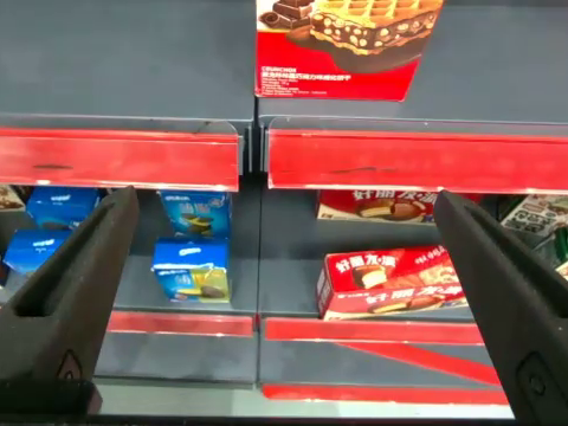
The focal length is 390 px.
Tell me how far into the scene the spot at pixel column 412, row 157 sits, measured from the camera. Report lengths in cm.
Approx. 23.5 cm.

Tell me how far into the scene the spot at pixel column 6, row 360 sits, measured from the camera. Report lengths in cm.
Approx. 6.3 cm.

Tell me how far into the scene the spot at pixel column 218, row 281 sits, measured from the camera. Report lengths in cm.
Approx. 48.8 cm.

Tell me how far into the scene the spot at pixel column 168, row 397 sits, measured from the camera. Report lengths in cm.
Approx. 84.6 cm.

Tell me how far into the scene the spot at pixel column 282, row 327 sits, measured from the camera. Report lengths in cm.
Approx. 55.8 cm.

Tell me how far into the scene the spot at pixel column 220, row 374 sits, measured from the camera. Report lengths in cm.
Approx. 82.3 cm.

